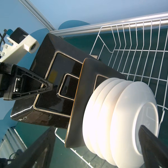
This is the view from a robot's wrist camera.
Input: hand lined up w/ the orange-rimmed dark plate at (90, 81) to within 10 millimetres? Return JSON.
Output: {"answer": false}
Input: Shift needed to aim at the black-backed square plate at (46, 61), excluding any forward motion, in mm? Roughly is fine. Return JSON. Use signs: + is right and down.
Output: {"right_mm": -119, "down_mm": -20}
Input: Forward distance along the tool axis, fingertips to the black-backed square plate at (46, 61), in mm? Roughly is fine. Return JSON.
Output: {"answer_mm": 163}
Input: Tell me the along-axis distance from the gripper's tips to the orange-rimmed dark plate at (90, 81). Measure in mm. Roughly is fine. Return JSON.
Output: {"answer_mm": 137}
